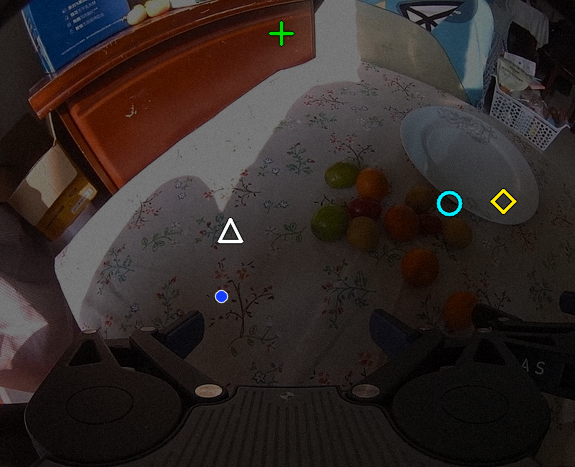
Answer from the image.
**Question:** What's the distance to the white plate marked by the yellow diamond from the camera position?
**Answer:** 23 cm

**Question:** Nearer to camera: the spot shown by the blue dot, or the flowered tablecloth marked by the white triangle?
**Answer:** the spot shown by the blue dot

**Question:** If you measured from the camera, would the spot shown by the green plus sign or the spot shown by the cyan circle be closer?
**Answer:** the spot shown by the cyan circle

